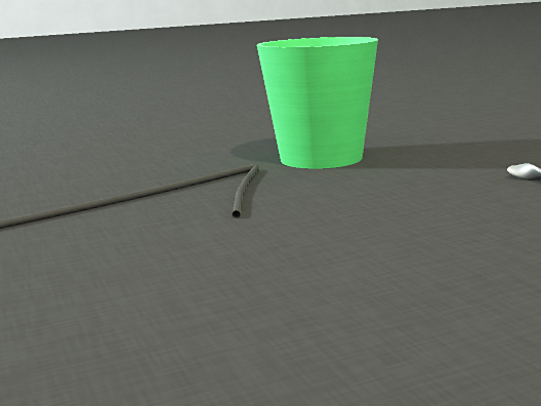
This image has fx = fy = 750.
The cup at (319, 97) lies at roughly 47.2cm from the camera.
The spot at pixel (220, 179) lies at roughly 47.7cm from the camera.
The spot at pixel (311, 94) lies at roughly 47.2cm from the camera.
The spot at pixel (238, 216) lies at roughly 39.7cm from the camera.
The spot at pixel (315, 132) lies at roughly 48.2cm from the camera.
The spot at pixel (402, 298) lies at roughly 28.4cm from the camera.
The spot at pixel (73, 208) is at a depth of 41.9cm.
